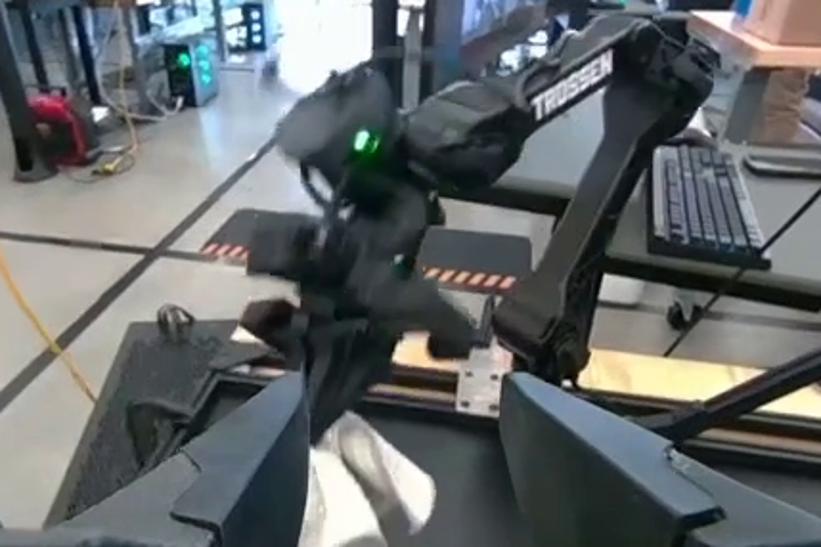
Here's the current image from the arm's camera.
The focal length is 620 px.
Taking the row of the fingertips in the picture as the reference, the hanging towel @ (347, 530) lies below it.
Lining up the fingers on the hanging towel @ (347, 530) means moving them 1.4 centimeters left and 22.2 centimeters down.
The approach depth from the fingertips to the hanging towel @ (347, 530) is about 23.4 centimeters.
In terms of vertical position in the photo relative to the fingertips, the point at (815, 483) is further down.
